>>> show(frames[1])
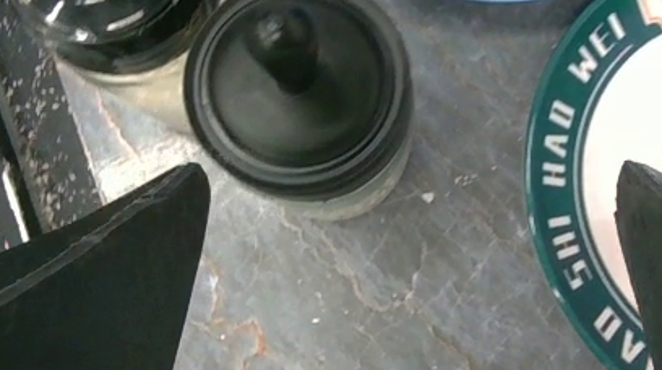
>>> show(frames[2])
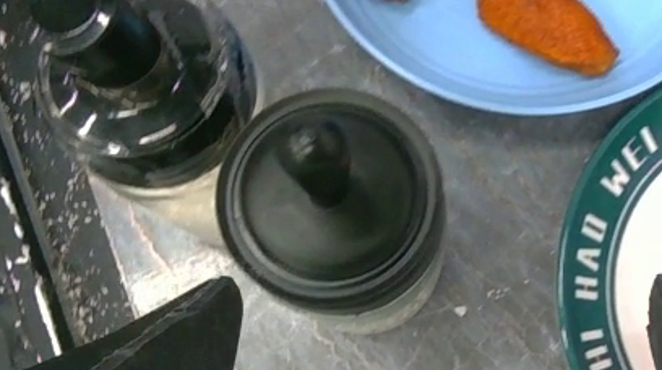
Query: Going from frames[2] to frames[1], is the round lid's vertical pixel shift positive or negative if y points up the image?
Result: positive
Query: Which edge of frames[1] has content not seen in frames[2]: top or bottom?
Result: bottom
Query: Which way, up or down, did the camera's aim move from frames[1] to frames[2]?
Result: up
